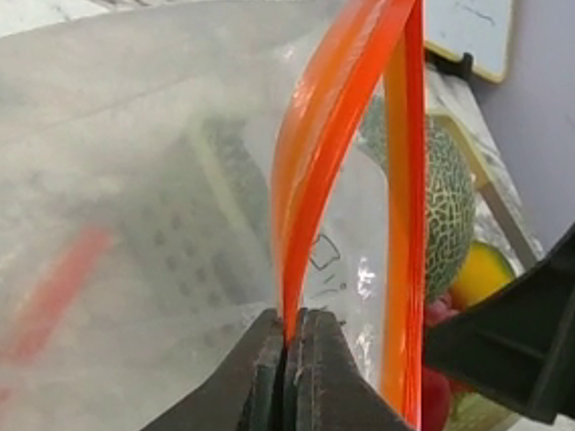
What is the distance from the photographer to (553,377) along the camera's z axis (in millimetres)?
295

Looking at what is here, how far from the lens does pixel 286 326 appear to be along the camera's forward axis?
0.410 ft

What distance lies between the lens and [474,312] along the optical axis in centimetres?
34.2

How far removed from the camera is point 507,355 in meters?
0.325

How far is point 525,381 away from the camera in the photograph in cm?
31.4

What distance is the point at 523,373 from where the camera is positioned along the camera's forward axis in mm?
317

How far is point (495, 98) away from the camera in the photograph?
0.921 metres
